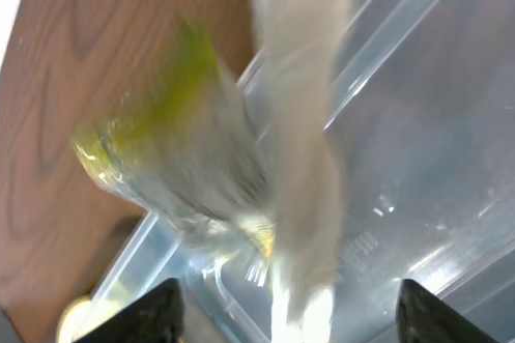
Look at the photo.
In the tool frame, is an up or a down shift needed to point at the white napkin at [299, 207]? For pointing at the white napkin at [299, 207], the required vertical shift in the end effector's frame is down.
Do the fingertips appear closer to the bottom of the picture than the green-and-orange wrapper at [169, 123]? Yes.
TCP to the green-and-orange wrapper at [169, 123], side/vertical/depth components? The move is 9.0 centimeters left, 0.8 centimeters up and 17.9 centimeters forward.
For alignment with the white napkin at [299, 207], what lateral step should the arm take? Best guess: 0.8 centimeters right.
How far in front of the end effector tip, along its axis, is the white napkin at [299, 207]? The white napkin at [299, 207] is 11.8 centimeters ahead.
